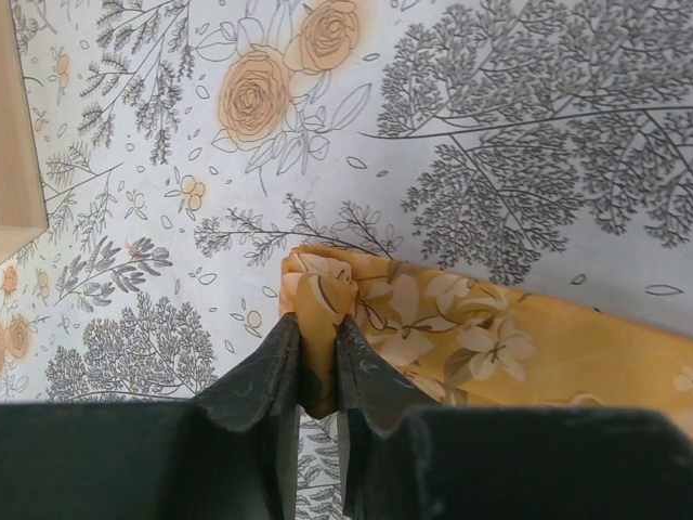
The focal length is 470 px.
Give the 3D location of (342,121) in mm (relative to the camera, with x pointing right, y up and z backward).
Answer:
(-2, 51, -171)

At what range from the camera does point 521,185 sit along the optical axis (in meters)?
0.141

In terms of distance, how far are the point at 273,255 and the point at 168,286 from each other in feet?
0.218

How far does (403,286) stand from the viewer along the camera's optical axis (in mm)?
148

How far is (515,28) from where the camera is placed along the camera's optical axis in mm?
141

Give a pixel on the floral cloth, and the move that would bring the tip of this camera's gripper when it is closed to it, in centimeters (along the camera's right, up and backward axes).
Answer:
[514, 108], offset (5.9, 6.5, 0.8)

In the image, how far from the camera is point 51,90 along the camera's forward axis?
27.5cm

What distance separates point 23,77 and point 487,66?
0.984 feet

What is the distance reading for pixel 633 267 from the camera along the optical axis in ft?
0.414

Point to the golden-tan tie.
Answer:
(526,347)

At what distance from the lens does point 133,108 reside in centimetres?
23.4

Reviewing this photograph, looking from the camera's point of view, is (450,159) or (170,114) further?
(170,114)

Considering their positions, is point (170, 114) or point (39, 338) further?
point (39, 338)

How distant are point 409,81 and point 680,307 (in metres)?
0.103

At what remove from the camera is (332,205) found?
173mm

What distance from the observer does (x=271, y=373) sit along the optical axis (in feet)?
0.305

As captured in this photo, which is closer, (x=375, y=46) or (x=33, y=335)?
(x=375, y=46)

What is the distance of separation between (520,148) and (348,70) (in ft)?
0.227

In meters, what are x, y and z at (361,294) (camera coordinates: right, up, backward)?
(0.005, -0.011, -0.154)
